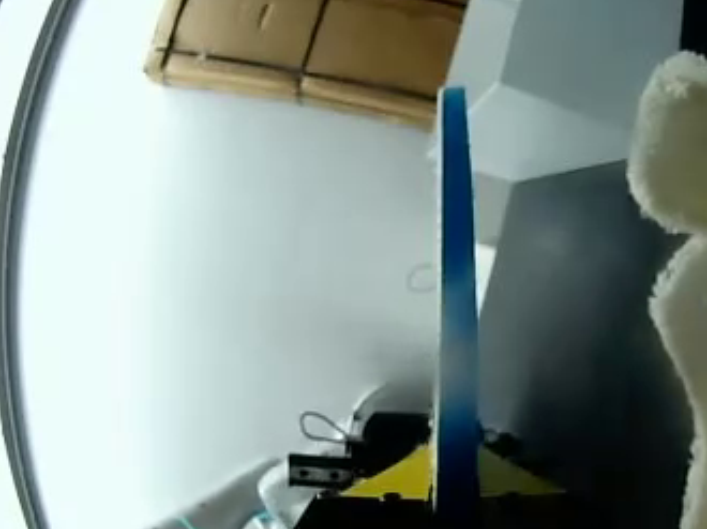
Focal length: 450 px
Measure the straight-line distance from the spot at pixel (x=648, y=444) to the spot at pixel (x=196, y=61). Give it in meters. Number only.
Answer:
1.60
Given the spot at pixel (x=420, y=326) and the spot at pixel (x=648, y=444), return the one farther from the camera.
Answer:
spot at pixel (x=420, y=326)
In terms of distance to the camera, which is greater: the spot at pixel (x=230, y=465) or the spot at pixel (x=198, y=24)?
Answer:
spot at pixel (x=230, y=465)
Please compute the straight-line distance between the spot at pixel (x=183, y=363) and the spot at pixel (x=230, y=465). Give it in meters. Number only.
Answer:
0.44
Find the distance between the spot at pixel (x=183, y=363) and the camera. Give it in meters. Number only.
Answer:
1.60
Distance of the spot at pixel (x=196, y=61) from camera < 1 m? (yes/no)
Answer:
no
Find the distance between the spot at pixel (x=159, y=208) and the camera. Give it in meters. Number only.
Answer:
1.55
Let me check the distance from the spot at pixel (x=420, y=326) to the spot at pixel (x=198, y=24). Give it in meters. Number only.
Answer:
1.34
